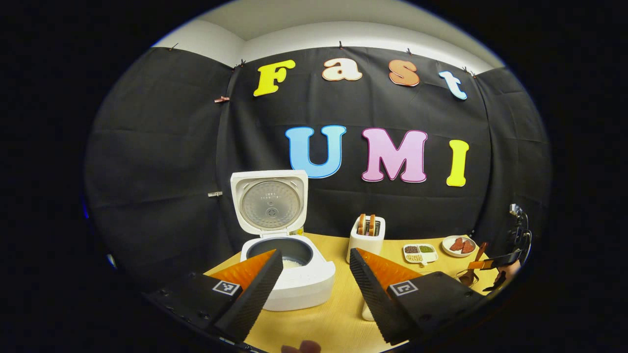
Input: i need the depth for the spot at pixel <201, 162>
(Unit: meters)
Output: 0.80m.
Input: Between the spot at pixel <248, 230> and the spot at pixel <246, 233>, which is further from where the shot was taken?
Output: The spot at pixel <246, 233>.
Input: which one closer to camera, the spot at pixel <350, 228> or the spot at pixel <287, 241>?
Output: The spot at pixel <287, 241>.
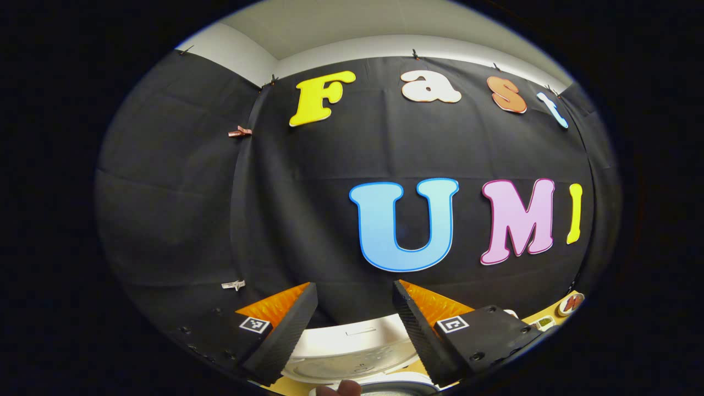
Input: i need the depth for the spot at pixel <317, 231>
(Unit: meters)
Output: 0.55m.
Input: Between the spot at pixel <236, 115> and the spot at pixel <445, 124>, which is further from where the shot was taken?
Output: The spot at pixel <236, 115>.
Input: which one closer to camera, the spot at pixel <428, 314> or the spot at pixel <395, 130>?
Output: The spot at pixel <428, 314>.
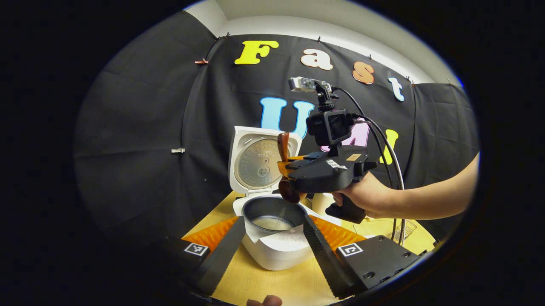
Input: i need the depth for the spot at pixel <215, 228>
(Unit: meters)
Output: 0.11m.
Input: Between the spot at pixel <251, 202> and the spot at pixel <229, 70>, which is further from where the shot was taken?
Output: The spot at pixel <229, 70>.
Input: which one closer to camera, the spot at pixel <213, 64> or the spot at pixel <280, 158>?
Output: The spot at pixel <280, 158>.
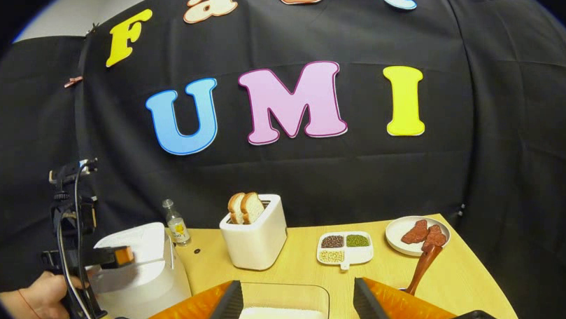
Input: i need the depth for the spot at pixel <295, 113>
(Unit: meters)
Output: 0.78m.
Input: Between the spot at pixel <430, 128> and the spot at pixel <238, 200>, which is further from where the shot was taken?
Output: The spot at pixel <430, 128>.
